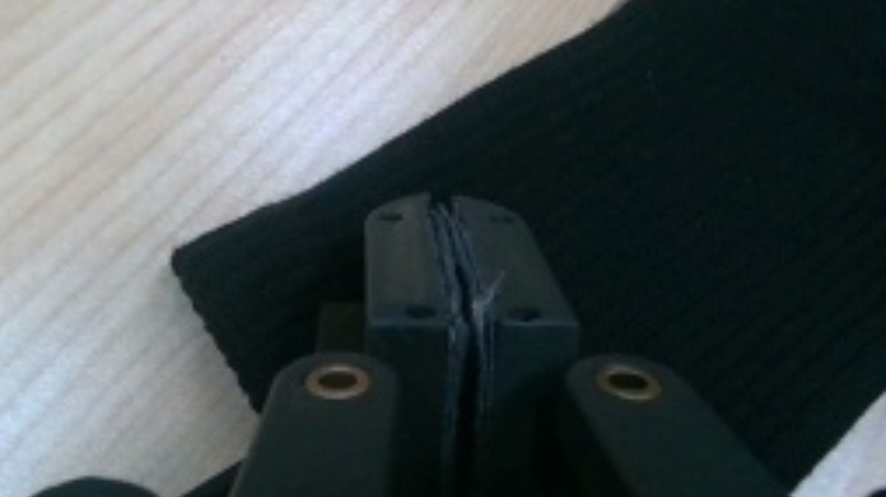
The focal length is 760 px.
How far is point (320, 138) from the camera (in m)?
0.133
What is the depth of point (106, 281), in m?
0.120
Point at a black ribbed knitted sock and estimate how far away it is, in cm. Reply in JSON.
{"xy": [796, 159], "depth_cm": 12.5}
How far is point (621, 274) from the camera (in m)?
0.108
